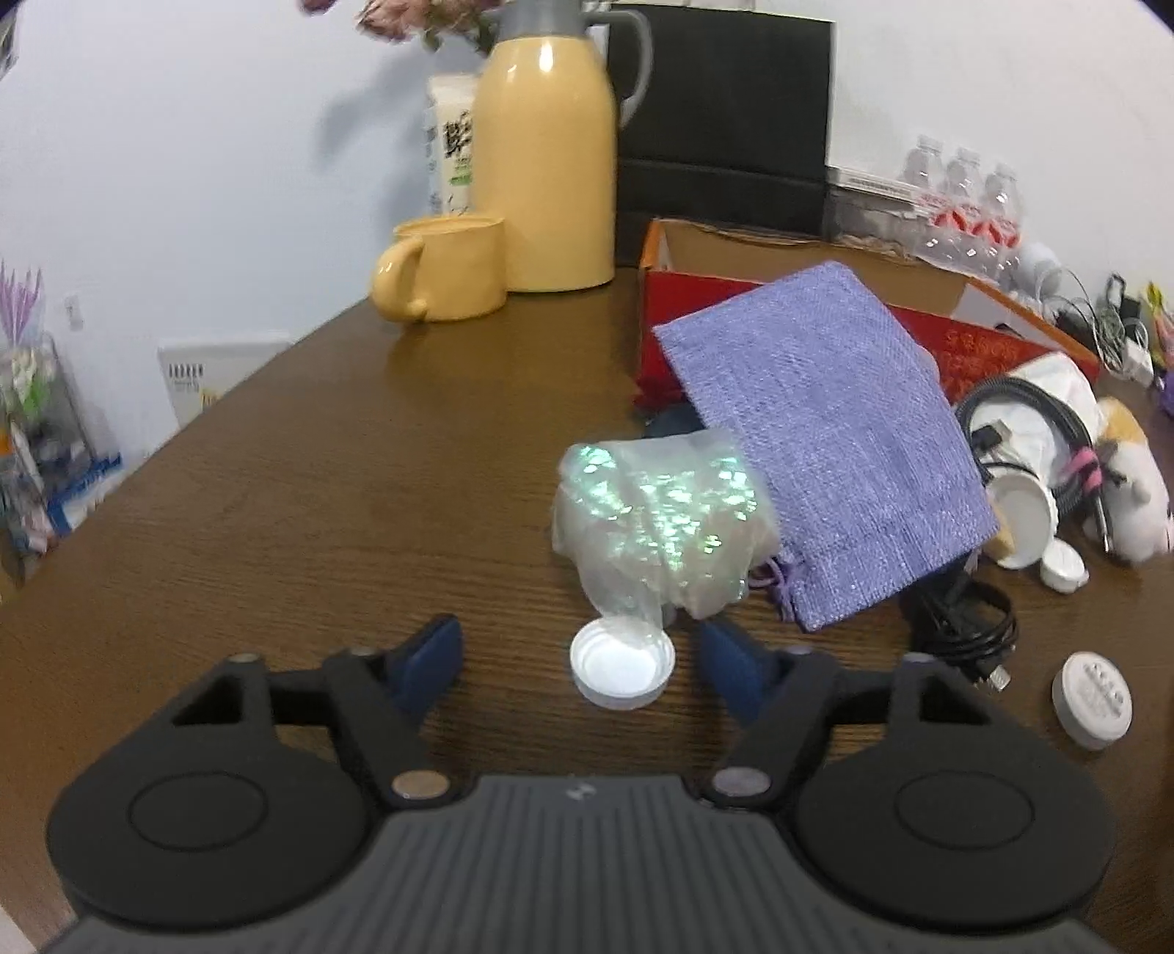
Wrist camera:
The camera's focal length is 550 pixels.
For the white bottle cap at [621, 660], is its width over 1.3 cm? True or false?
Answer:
True
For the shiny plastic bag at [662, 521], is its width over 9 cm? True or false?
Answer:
False
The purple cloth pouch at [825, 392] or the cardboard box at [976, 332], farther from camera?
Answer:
Of the purple cloth pouch at [825, 392] and the cardboard box at [976, 332], the one farther from the camera is the cardboard box.
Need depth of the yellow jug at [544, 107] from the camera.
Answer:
Looking through the camera, the yellow jug at [544, 107] is about 38.5 cm away.
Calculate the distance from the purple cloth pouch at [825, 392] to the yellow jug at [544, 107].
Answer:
In the real scene, the purple cloth pouch at [825, 392] and the yellow jug at [544, 107] are separated by 36.8 cm, point to point.
